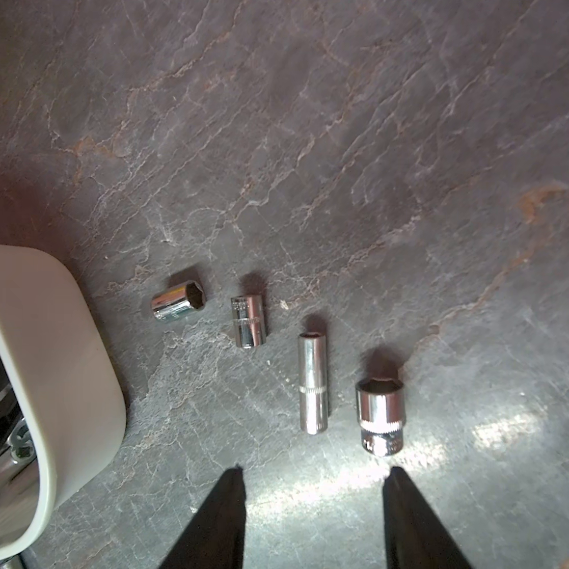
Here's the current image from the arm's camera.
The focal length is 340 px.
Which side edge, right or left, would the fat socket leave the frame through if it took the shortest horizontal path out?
Right.
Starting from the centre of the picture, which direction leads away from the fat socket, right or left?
Left.
